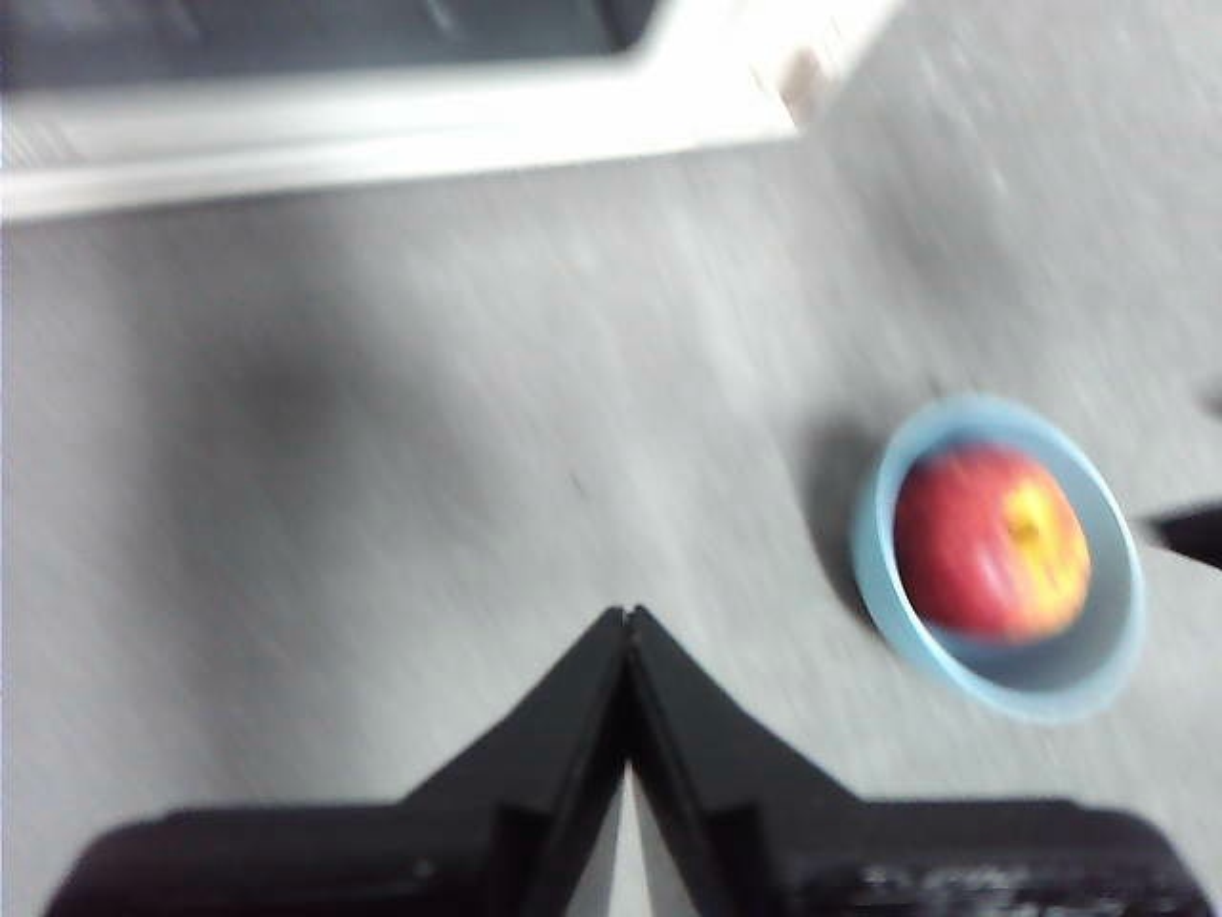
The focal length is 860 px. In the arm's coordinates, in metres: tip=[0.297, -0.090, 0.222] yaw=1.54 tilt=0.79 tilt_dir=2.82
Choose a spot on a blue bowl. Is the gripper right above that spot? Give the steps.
Blue bowl: at (1100, 663)
Going straight down, the gripper lands at: (468, 760)
Error right in the picture ~ 0.238 m
Error up in the picture ~ 0.034 m
Picture right, in the arm's axes = (cos(yaw), sin(yaw)) = (cos(1.54), sin(1.54)) = (0.031, 1.000)
Picture up, in the arm's axes = (-sin(yaw), cos(yaw)) = (-1.000, 0.031)
Move = error right * picture right + error up * picture up = 0.238 * (0.031, 1.000) + 0.034 * (-1.000, 0.031) = (-0.027, 0.239) m
New position = tip + move = (0.297, -0.090) + (-0.027, 0.239) = (0.270, 0.149) m
Length of the move = sqrt((-0.027)**2 + 0.239**2) = 0.241 m
Lined up (within 0.02 m)? 0.241 >= 0.02, so no
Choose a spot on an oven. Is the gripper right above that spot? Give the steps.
Oven: at (421, 113)
Going straight down, the gripper lands at: (468, 760)
Error right in the picture ~ -0.039 m
Error up in the picture ~ 0.224 m
Picture right, in the arm's axes = (cos(yaw), sin(yaw)) = (cos(1.54), sin(1.54)) = (0.031, 1.000)
Picture up, in the arm's axes = (-sin(yaw), cos(yaw)) = (-1.000, 0.031)
Move = error right * picture right + error up * picture up = -0.039 * (0.031, 1.000) + 0.224 * (-1.000, 0.031) = (-0.225, -0.032) m
New position = tip + move = (0.297, -0.090) + (-0.225, -0.032) = (0.072, -0.122) m
Length of the move = sqrt((-0.225)**2 + (-0.032)**2) = 0.227 m
Lined up (within 0.02 m)? 0.227 >= 0.02, so no
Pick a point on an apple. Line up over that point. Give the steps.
Apple: at (988, 539)
Going straight down, the gripper lands at: (468, 760)
Error right in the picture ~ 0.189 m
Error up in the picture ~ 0.079 m
Picture right, in the arm's axes = (cos(yaw), sin(yaw)) = (cos(1.54), sin(1.54)) = (0.031, 1.000)
Picture up, in the arm's axes = (-sin(yaw), cos(yaw)) = (-1.000, 0.031)
Move = error right * picture right + error up * picture up = 0.189 * (0.031, 1.000) + 0.079 * (-1.000, 0.031) = (-0.073, 0.191) m
New position = tip + move = (0.297, -0.090) + (-0.073, 0.191) = (0.224, 0.101) m
Length of the move = sqrt((-0.073)**2 + 0.191**2) = 0.204 m
Lined up already (within 0.02 m)? 0.204 >= 0.02, so no
